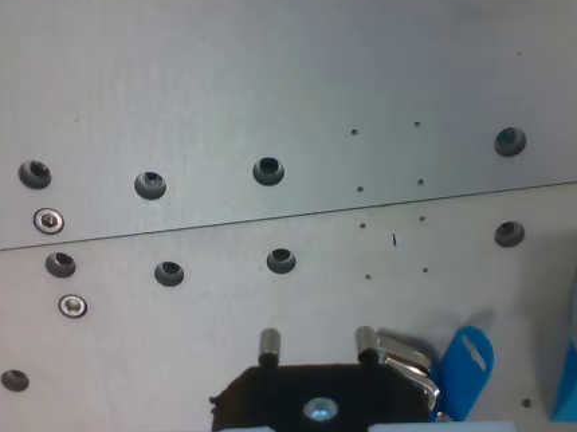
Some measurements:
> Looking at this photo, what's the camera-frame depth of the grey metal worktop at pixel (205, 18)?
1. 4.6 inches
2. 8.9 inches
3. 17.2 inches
3.
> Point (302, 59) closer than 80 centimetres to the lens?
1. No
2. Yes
2.
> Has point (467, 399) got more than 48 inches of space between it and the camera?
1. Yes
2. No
2.
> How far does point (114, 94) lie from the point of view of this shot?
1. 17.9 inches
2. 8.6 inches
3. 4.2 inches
1.
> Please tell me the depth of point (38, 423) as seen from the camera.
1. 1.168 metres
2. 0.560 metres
2.
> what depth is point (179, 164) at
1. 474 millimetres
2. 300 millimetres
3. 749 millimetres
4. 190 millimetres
1.
